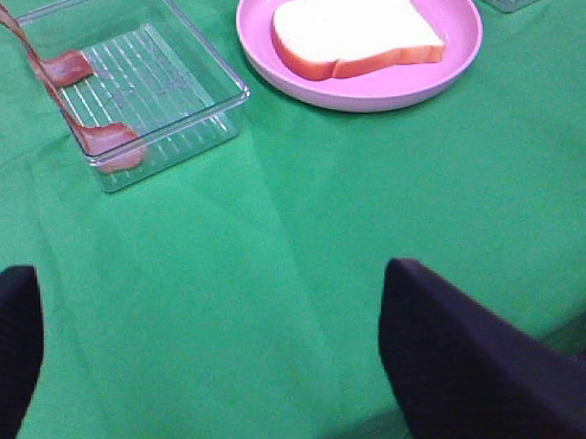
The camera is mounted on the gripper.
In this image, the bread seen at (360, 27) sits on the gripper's right.
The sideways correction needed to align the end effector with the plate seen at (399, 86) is seventeen centimetres to the right.
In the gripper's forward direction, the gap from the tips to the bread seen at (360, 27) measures forty-two centimetres.
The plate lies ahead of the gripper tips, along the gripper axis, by thirty-eight centimetres.
